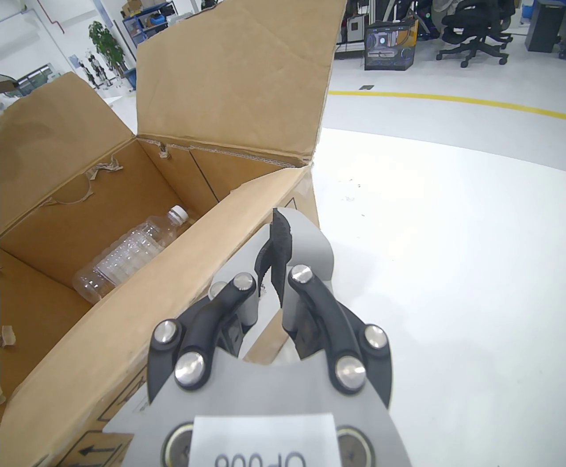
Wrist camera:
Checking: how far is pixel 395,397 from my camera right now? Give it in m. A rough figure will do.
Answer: 0.17 meters
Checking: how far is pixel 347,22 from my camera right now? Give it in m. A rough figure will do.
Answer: 2.45 meters
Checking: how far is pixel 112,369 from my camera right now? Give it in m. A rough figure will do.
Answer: 0.09 meters
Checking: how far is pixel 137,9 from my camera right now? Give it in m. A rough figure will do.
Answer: 3.19 meters
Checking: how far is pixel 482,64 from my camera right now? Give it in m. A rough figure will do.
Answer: 1.74 meters
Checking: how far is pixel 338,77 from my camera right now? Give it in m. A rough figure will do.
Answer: 2.38 meters
